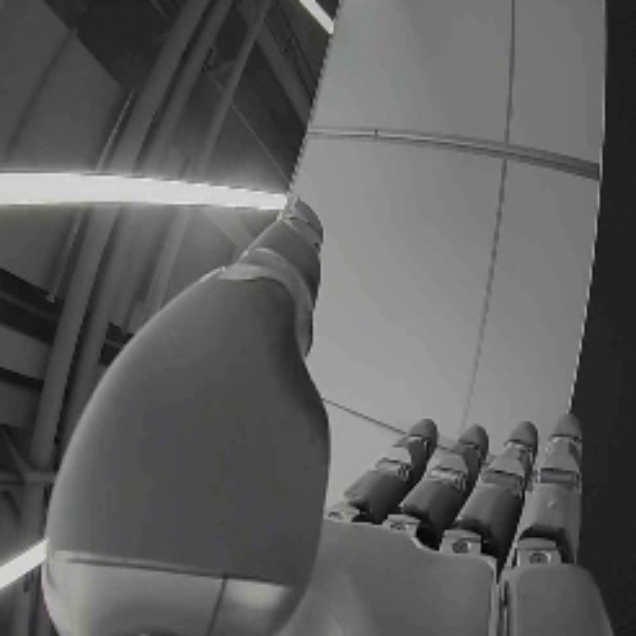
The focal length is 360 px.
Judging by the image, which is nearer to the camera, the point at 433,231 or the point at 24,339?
the point at 433,231

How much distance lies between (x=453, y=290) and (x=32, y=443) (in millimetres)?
2299

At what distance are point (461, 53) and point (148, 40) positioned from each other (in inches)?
78.29

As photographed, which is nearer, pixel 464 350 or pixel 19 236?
pixel 464 350

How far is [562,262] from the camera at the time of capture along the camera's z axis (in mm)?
933

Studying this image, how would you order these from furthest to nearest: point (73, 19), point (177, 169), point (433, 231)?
point (177, 169) > point (73, 19) > point (433, 231)

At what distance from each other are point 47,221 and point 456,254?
2.078m

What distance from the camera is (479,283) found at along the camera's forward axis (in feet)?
3.400

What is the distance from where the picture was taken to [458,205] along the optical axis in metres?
1.096

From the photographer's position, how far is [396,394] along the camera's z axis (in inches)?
43.12

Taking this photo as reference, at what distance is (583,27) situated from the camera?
957 millimetres

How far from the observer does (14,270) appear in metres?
1.530

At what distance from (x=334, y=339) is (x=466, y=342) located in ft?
1.440

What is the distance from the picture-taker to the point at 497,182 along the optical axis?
1.050 m

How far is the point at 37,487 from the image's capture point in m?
1.643

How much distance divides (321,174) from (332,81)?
37.6 cm

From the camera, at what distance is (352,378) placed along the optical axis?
3.813ft

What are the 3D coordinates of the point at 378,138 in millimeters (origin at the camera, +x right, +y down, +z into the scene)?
(230, -542, 1254)

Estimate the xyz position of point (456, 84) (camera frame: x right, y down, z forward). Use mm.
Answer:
(518, -700, 1153)

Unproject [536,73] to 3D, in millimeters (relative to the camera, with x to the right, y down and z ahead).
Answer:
(797, -712, 1027)

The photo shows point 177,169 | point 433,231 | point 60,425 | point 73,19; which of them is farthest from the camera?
point 177,169

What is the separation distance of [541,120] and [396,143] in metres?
0.529

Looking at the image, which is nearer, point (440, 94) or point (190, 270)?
point (440, 94)
